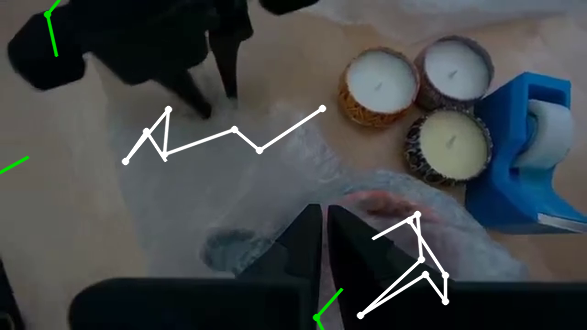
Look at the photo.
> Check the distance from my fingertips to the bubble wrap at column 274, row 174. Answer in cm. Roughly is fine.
roughly 15 cm
